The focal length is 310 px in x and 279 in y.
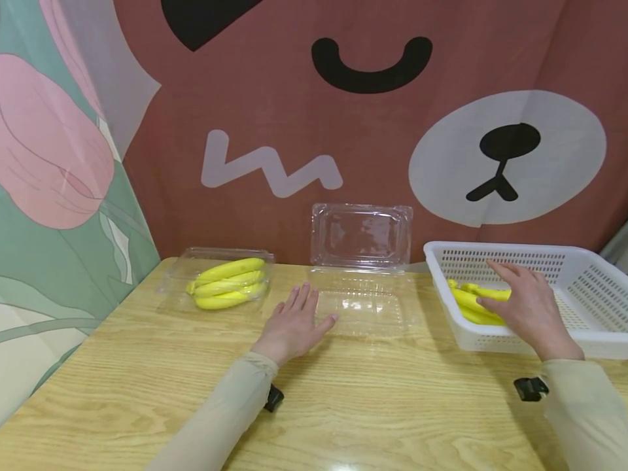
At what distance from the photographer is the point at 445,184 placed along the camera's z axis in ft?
1.975

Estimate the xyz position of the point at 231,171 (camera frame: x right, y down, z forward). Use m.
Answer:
(-0.166, -0.142, 0.624)

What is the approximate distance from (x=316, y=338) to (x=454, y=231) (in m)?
0.393

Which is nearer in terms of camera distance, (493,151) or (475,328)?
(475,328)

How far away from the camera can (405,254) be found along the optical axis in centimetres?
65.6

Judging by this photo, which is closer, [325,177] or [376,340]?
[376,340]

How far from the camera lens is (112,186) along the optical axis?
0.597 m

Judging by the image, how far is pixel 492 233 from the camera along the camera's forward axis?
25.73 inches

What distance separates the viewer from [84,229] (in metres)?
0.544

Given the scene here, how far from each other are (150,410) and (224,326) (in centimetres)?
18.1

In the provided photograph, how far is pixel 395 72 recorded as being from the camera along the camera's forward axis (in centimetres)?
49.4

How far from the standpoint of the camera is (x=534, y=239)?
0.640 m

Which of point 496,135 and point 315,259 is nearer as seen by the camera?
point 496,135

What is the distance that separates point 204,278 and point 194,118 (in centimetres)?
34.0

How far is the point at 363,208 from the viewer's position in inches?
25.59

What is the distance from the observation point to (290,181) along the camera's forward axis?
24.56 inches

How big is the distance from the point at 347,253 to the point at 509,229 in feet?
1.118

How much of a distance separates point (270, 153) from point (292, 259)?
303mm

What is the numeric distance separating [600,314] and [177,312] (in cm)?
81.3

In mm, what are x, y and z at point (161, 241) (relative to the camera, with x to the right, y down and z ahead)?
(-377, 17, 768)

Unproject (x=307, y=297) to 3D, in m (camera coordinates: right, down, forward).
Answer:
(-0.012, 0.125, 0.566)
